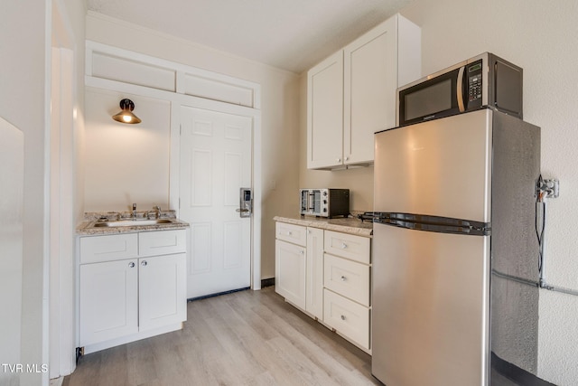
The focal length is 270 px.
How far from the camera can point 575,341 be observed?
4.58ft

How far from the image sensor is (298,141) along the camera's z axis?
144 inches

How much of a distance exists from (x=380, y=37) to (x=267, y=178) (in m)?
1.92

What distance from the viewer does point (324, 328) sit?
2307 millimetres

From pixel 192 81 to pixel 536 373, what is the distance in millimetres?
3534

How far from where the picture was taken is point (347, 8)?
2301 millimetres

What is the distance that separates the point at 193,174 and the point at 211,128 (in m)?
0.55

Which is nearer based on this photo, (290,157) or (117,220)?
(117,220)

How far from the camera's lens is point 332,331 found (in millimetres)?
2246

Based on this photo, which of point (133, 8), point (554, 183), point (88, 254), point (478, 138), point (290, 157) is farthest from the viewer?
point (290, 157)

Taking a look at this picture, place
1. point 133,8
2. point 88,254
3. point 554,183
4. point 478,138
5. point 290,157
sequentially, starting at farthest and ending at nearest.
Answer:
point 290,157
point 133,8
point 88,254
point 554,183
point 478,138

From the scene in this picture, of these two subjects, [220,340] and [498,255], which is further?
[220,340]

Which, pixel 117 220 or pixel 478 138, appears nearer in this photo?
pixel 478 138

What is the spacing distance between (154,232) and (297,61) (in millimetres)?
2506

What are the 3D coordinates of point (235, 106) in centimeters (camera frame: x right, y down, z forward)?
(-62, -100, 312)

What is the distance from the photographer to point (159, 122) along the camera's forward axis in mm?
2711

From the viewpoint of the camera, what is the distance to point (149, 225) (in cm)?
216

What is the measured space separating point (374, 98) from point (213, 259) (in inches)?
90.5

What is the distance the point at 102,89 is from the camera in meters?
2.44

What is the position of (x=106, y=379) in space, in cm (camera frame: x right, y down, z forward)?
(-113, 115, 168)

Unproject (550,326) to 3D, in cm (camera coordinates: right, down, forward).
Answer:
(142, 73, 147)

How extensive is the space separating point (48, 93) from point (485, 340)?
2083mm

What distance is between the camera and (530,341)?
145 cm
